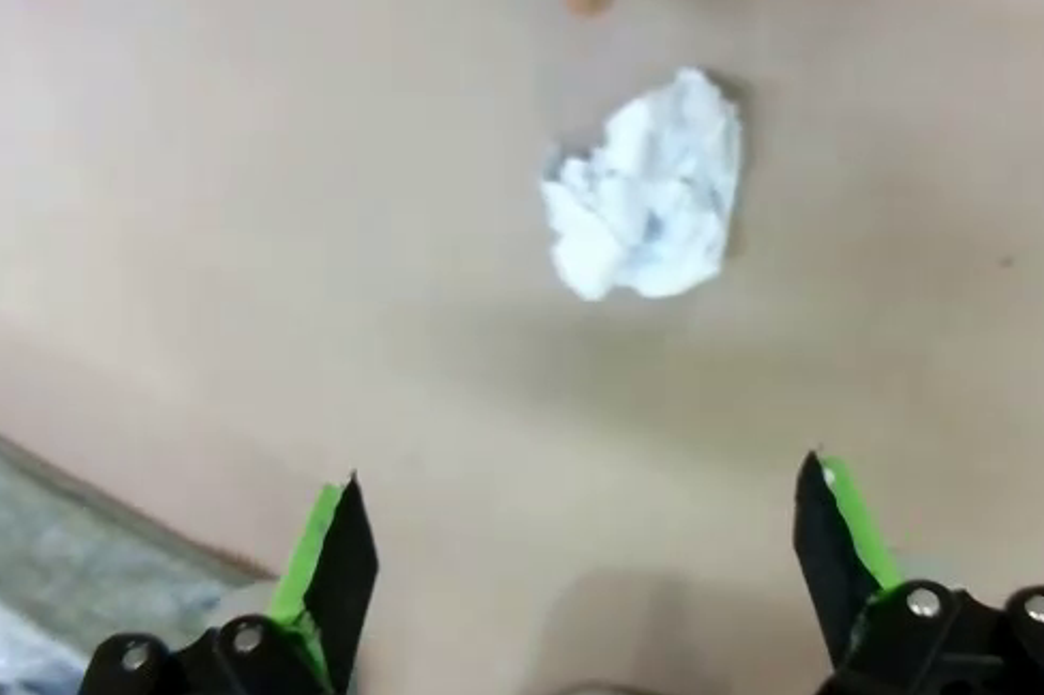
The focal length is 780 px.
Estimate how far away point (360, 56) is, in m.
0.234
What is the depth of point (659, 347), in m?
0.228
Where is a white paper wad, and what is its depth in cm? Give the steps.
Location: (649, 191)
Opposite edges: (540, 187), (741, 180)
Span in pixels = sqrt((741 - 540)**2 + (187 - 180)**2) = 201 px
Physical span ~ 5.4 cm
Distance from the camera = focal length * physical span / span in pixels = 780 * 5.4 / 201 = 21.0 cm
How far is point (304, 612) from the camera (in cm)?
10.5
